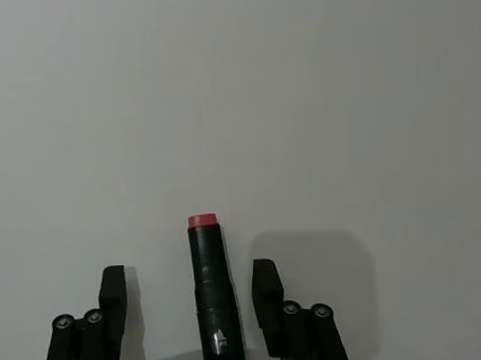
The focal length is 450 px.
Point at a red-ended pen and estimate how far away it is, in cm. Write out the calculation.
Location: (219, 323)
Edges: (196, 296), (232, 290)
Apparent size = sqrt((232 - 196)**2 + (296 - 290)**2) = 36 px
Actual size ~ 1.5 cm
Depth = focal length * actual size / apparent size = 450 * 1.5 / 36 = 18.8 cm
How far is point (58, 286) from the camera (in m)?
0.20
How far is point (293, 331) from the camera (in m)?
0.14
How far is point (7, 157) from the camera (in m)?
0.22
